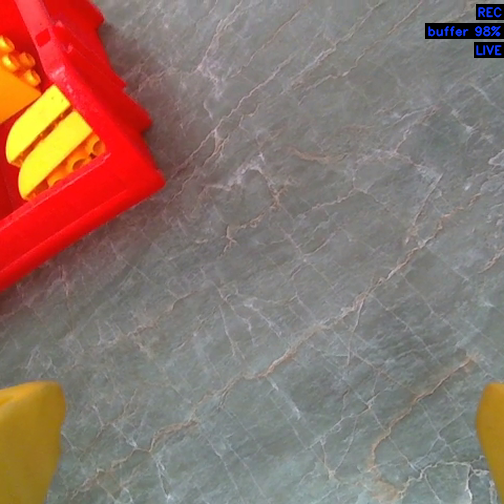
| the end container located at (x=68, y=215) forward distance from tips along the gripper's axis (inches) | 4.8 |
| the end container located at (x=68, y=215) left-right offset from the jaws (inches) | left 4.0 |
